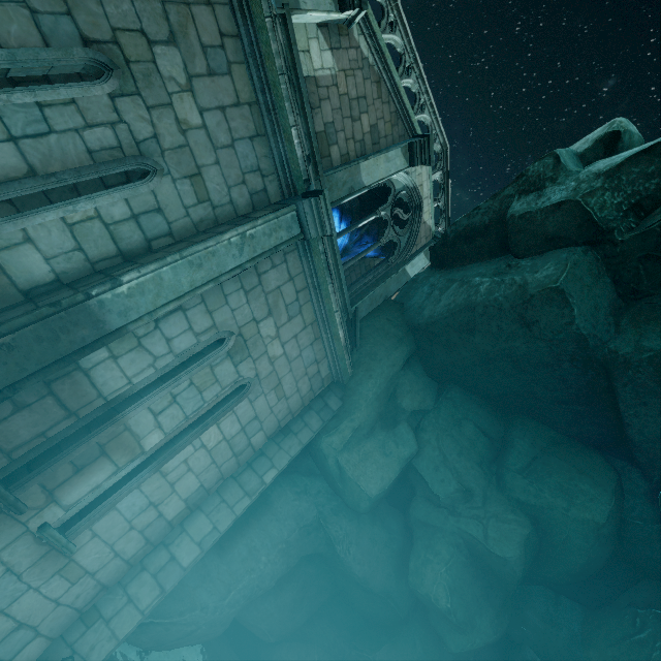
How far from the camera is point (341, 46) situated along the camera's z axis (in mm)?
7012

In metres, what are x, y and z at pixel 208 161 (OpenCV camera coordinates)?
(-1.63, -2.25, 4.41)

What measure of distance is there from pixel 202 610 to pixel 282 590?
6.08 feet

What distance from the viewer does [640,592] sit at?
670 centimetres

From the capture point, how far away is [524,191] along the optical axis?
684 centimetres

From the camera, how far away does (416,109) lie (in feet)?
30.9

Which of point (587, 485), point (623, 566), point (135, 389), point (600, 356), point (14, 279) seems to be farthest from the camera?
point (623, 566)

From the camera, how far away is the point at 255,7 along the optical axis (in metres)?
4.25

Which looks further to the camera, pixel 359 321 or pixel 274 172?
pixel 359 321

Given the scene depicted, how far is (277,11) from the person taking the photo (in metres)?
5.31

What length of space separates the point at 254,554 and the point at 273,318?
452 centimetres

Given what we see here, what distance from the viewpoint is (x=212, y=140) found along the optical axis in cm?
439

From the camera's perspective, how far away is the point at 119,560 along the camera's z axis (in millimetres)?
4602

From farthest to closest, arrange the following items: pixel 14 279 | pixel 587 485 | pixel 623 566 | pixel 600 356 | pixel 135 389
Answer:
pixel 623 566 → pixel 587 485 → pixel 600 356 → pixel 135 389 → pixel 14 279

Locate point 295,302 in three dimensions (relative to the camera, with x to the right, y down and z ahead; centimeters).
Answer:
(-64, -53, 613)

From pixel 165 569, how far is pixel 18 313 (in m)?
4.21

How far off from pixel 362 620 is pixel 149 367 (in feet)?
30.2

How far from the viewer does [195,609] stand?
577 centimetres

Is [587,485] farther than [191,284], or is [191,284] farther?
[587,485]

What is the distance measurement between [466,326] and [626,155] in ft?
12.2

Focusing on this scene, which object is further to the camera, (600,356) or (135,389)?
(600,356)

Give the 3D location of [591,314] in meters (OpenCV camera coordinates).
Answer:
(3.99, -0.24, 5.05)

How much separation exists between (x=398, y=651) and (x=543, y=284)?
9.41 meters
